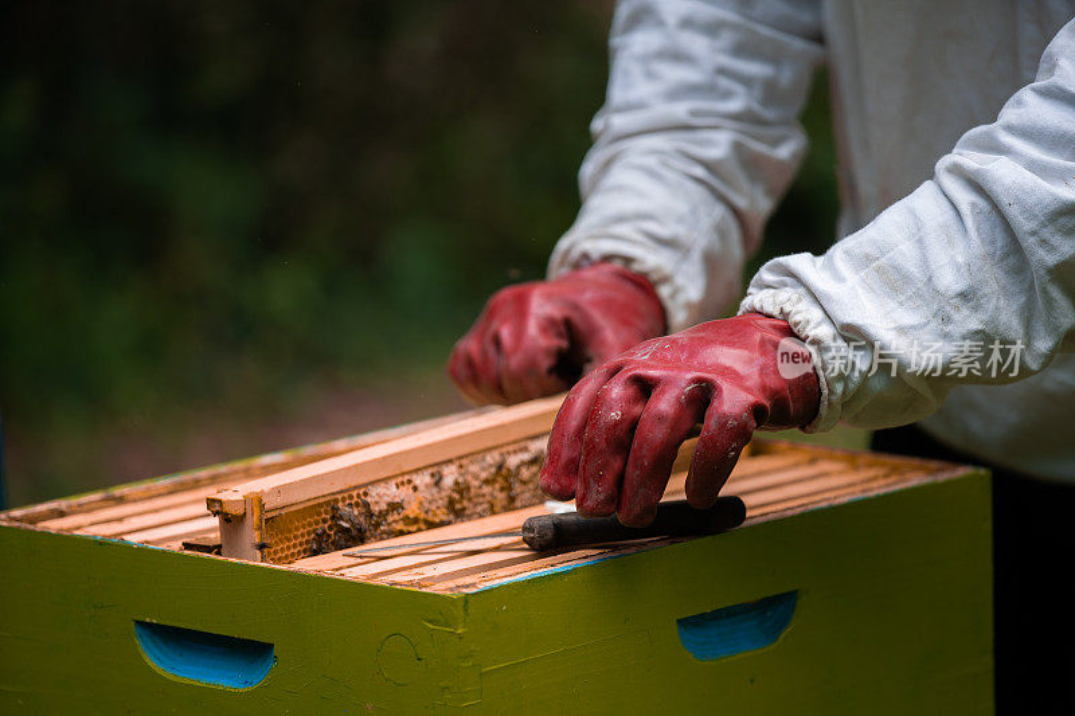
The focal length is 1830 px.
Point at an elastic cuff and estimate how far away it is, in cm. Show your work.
Position in the image: (813, 341)
Opposite edges: (778, 289), (839, 421)
Size in the image = √((839 − 778)² + (421 − 289)²) = 145 px
Actual size ≈ 8.9 cm
Distance = focal length × actual size / size in the image = 1830 × 8.9 / 145 = 112.3 cm
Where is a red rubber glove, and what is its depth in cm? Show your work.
Position in the image: (668, 407)
Opposite edges: (542, 485), (805, 348)
Size in the image = √((805 − 542)² + (485 − 348)²) = 297 px
Actual size ≈ 17.8 cm
Distance = focal length × actual size / size in the image = 1830 × 17.8 / 297 = 109.7 cm
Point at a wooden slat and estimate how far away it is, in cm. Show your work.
Position in the image: (393, 457)
Opposite edges: (210, 508), (562, 400)
Size in the image = √((562 − 210)² + (508 − 400)²) = 368 px
Actual size ≈ 25.2 cm
Distance = focal length × actual size / size in the image = 1830 × 25.2 / 368 = 125.3 cm
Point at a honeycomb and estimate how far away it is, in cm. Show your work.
Position in the image: (410, 503)
Opposite edges: (262, 546), (542, 462)
Size in the image = √((542 − 262)² + (546 − 462)²) = 292 px
Actual size ≈ 20.2 cm
Distance = focal length × actual size / size in the image = 1830 × 20.2 / 292 = 126.6 cm
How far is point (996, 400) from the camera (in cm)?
147.1
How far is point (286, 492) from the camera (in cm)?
116.5
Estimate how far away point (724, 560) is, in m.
1.165
